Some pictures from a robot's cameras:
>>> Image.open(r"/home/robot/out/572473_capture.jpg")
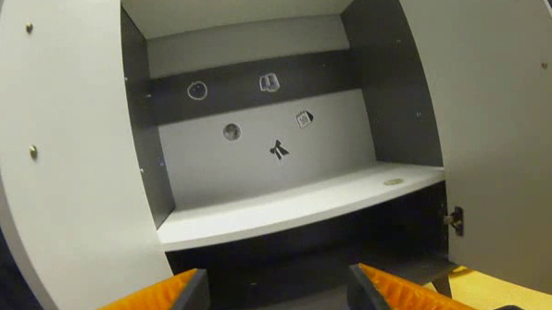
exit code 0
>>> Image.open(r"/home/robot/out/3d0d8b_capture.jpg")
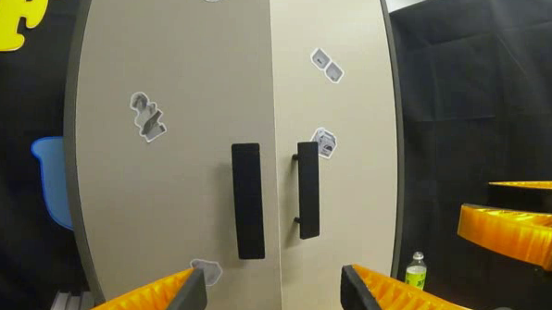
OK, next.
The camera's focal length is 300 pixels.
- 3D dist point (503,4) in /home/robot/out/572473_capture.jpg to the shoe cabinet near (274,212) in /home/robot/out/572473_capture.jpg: 47.5 cm
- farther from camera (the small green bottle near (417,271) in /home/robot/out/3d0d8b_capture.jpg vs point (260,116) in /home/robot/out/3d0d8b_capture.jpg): the small green bottle near (417,271) in /home/robot/out/3d0d8b_capture.jpg
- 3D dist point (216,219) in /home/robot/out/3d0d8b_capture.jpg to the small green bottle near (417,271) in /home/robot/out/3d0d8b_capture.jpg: 77.2 cm
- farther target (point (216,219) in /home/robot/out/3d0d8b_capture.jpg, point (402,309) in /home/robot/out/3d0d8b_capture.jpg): point (216,219) in /home/robot/out/3d0d8b_capture.jpg
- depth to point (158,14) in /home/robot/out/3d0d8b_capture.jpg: 25.7 cm
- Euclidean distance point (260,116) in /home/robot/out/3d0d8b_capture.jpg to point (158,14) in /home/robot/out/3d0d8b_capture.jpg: 16.4 cm
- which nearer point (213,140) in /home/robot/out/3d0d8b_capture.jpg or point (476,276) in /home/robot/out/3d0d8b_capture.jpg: point (213,140) in /home/robot/out/3d0d8b_capture.jpg
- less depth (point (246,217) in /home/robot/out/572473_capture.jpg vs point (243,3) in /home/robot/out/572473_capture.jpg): point (246,217) in /home/robot/out/572473_capture.jpg
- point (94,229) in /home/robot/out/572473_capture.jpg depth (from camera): 19.9 cm
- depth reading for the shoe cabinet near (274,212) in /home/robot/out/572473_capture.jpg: 46.1 cm
